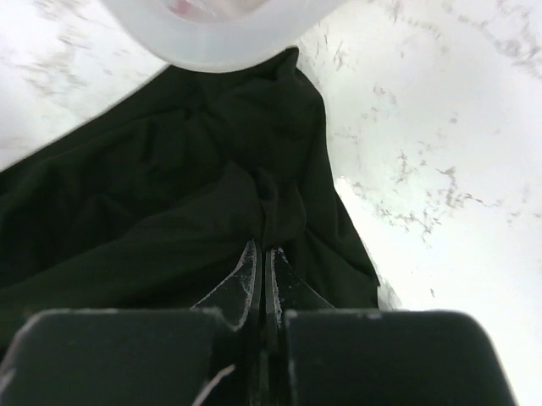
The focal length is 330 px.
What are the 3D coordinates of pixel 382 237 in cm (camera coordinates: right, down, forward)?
(7.1, 2.1, 20.8)

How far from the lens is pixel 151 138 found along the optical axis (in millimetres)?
205

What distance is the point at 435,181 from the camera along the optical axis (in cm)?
20.0

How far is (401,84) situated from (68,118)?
214mm

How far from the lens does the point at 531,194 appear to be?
0.195 metres

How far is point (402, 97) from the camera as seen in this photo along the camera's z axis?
0.640ft

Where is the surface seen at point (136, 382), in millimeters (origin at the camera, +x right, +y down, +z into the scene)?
(-12, 16, 30)

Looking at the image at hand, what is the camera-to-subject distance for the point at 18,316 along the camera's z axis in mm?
205

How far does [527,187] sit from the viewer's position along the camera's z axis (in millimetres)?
195

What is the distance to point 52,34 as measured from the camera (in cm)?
21.1

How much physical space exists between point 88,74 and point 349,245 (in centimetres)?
19.9

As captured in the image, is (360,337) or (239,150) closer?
(360,337)

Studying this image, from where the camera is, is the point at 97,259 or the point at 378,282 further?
the point at 378,282

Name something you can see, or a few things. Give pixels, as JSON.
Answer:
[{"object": "black cloth", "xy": [152, 220]}]

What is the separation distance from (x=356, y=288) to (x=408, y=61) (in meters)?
0.138

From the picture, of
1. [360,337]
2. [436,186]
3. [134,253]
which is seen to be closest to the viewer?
[360,337]

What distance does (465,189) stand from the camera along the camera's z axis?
0.199 meters

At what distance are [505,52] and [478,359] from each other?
21.7 cm
